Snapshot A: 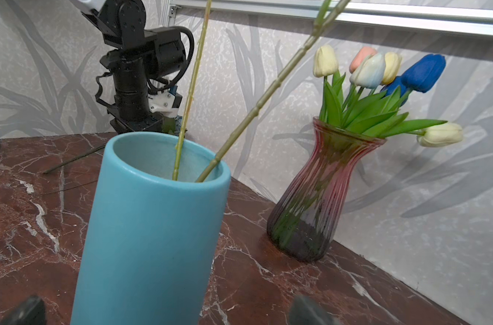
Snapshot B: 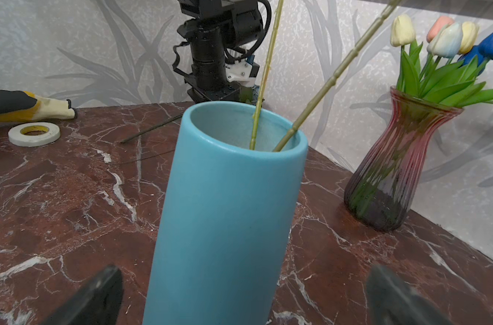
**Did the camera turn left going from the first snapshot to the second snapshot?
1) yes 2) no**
1

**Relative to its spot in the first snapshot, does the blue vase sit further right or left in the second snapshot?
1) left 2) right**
2

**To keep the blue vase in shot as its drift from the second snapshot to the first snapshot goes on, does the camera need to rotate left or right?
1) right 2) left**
2

